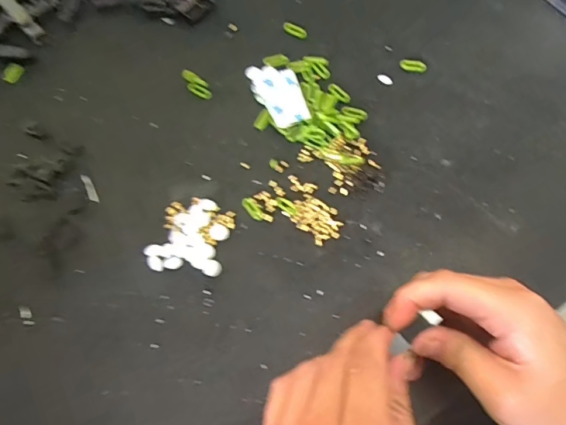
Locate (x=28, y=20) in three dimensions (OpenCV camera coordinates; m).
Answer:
(-0.235, -0.177, 0.366)

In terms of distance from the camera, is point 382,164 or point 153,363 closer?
point 153,363

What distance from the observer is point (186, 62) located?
0.358 meters

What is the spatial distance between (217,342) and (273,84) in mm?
217

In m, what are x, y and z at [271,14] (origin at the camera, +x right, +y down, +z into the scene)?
(-0.011, -0.186, 0.371)

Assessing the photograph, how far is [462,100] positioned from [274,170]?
17.1 cm

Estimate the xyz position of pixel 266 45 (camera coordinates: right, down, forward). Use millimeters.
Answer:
(-15, -152, 362)

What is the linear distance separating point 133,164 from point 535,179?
329mm

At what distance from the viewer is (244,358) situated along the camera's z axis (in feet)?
0.945

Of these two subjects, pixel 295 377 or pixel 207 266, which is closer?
pixel 295 377

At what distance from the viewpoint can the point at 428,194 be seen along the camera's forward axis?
0.316m

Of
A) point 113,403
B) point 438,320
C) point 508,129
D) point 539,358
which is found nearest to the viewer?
point 539,358

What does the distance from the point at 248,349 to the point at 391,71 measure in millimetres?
261

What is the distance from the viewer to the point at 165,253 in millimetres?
311

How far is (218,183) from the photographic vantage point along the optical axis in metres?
0.327

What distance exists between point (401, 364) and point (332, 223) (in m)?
0.117

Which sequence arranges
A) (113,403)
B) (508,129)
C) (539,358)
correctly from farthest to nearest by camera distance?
(508,129) → (113,403) → (539,358)

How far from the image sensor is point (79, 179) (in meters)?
0.332

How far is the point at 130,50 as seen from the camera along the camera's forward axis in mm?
361

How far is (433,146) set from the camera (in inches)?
12.89

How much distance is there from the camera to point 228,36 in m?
0.365

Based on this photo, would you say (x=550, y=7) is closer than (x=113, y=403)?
No

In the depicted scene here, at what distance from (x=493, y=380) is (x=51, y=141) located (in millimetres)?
377
